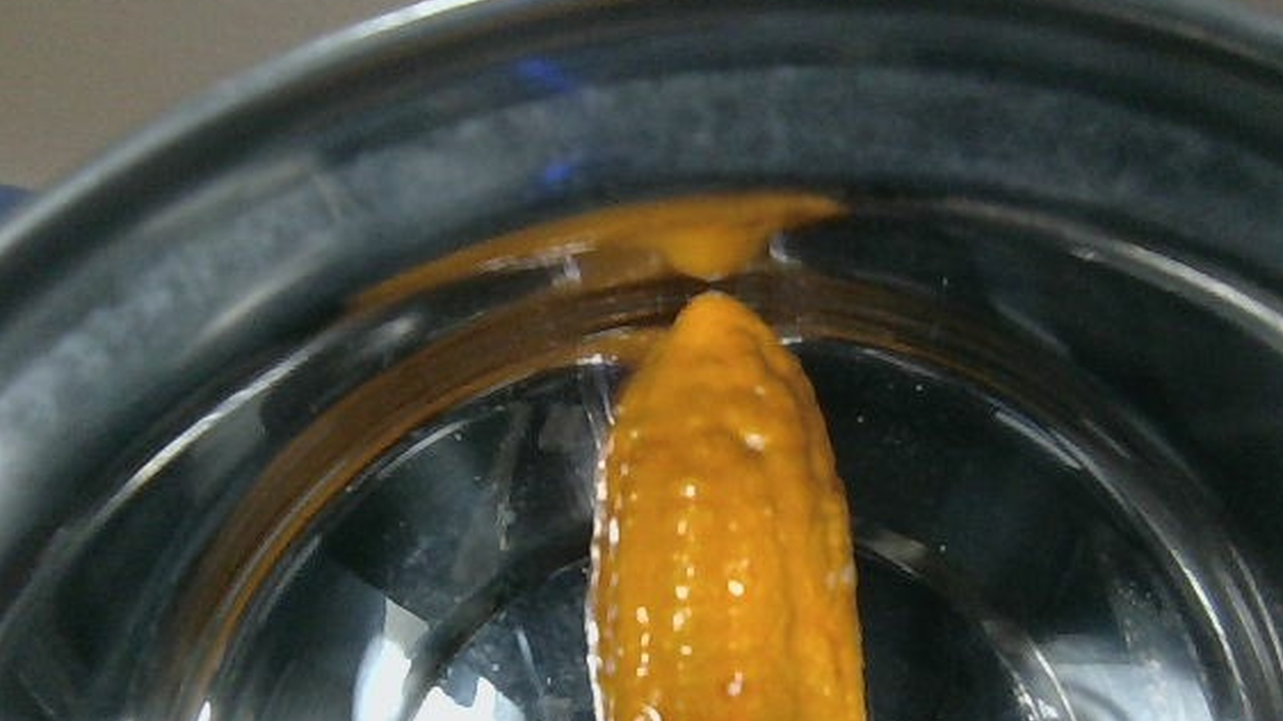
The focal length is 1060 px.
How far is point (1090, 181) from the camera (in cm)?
14.1
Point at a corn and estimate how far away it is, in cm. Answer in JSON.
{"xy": [724, 614], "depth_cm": 15.1}
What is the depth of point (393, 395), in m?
0.173
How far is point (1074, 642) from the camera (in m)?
0.199
